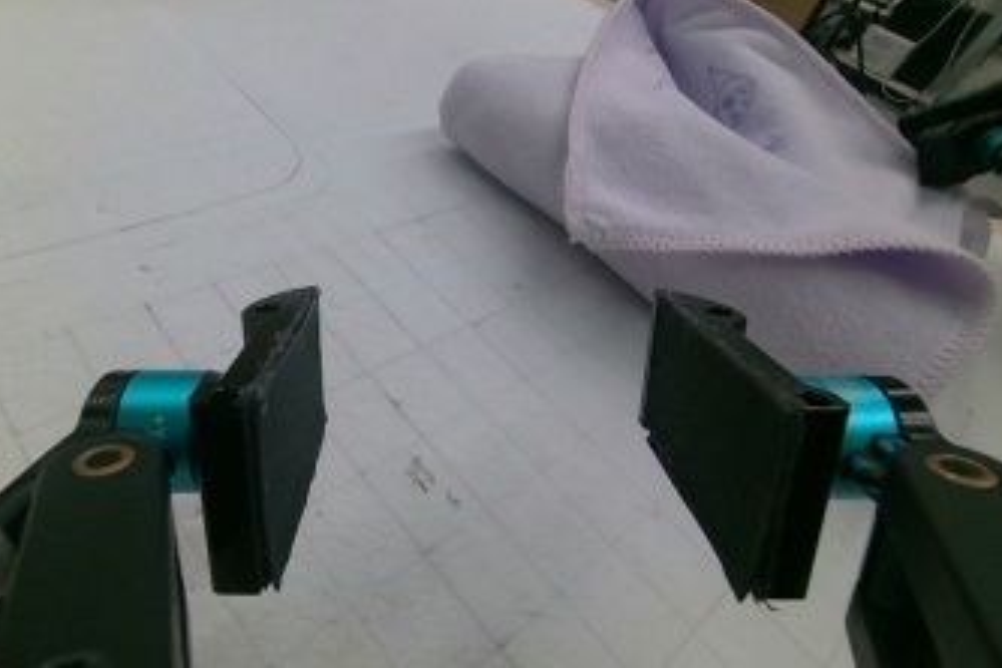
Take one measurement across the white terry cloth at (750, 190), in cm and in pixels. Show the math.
Real size ≈ 14.6 cm
Edges: (586, 58), (961, 360)
Size in the image = √((961 - 586)² + (360 - 58)²) = 481 px
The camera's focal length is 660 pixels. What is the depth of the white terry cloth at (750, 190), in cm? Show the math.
Distance = focal length · real size / size in the image = 660 · 14.6 / 481 = 20.0 cm
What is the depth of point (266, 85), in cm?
27.6
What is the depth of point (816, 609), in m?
0.16
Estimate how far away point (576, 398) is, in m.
0.19
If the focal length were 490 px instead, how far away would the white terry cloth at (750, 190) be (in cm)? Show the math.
Distance = focal length · real size / size in the image = 490 · 14.6 / 481 = 14.9 cm
